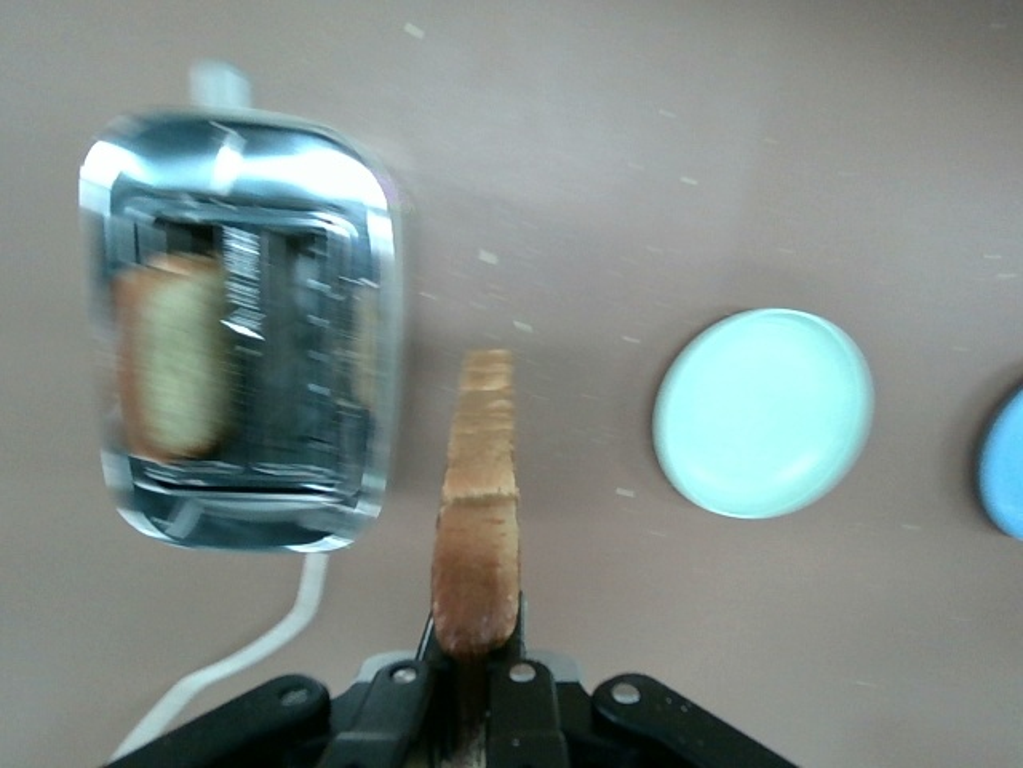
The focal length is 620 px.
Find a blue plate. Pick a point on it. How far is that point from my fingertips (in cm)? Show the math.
Where the fingertips would meet: at (478, 625), depth ≈ 16.4 cm
Blue plate: at (764, 400), depth ≈ 57.4 cm
Forward = object depth − fingertip depth = 57.4 − 16.4 = 41.0 cm
Right of the fingertips ≈ 24.1 cm
Down from the fingertips ≈ -5.3 cm
Total distance = √(forward² + right² + down²) = √(41.0² + 24.1² + (-5.3)²) = 47.9 cm
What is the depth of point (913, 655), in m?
0.678
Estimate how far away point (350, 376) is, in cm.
34.8
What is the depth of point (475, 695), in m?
0.124
